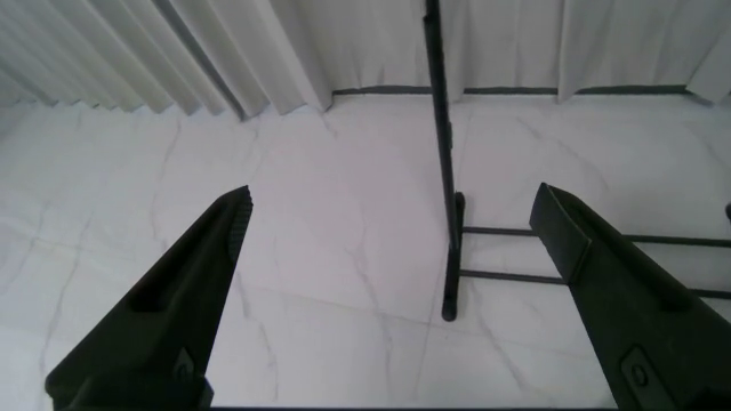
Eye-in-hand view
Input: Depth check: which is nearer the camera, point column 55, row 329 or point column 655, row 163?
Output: point column 655, row 163
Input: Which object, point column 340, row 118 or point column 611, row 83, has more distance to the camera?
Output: point column 340, row 118
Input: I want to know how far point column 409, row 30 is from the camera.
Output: 1.32 m
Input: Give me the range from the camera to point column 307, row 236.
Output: 1.27 m
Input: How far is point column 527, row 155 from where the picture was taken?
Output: 1.24 m
